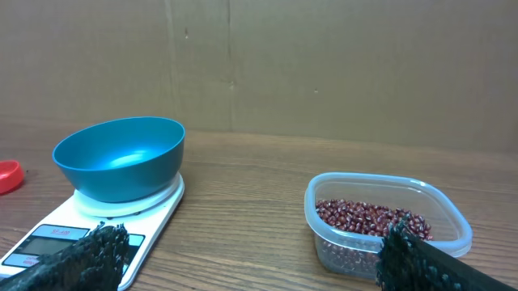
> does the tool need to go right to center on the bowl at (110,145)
no
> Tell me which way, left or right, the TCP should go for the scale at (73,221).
left
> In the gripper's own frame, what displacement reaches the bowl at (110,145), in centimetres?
23.7 centimetres left, 10.4 centimetres down, 30.7 centimetres forward
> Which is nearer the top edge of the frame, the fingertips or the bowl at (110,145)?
the bowl at (110,145)
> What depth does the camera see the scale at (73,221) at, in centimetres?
roughly 33.0 centimetres
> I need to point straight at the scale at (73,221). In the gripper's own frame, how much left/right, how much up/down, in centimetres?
23.4 centimetres left, 15.4 centimetres down
